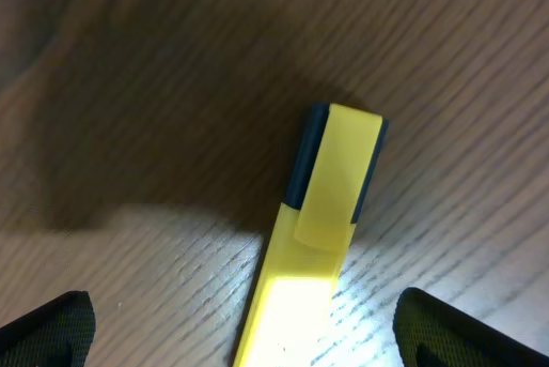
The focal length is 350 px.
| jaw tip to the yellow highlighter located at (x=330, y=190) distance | 4.4 centimetres |
